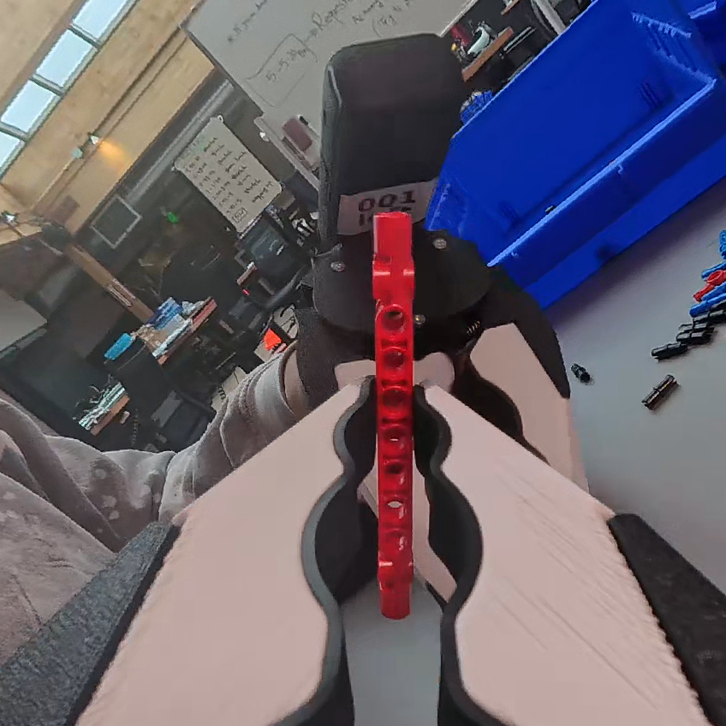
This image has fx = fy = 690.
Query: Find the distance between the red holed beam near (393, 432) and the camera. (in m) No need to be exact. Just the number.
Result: 0.14
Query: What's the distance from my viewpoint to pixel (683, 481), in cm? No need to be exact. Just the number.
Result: 24
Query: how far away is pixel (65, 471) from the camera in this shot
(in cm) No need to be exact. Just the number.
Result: 46
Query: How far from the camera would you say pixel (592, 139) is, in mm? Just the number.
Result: 657
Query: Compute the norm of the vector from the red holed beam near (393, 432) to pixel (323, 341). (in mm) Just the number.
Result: 134
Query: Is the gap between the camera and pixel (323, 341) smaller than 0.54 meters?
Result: yes
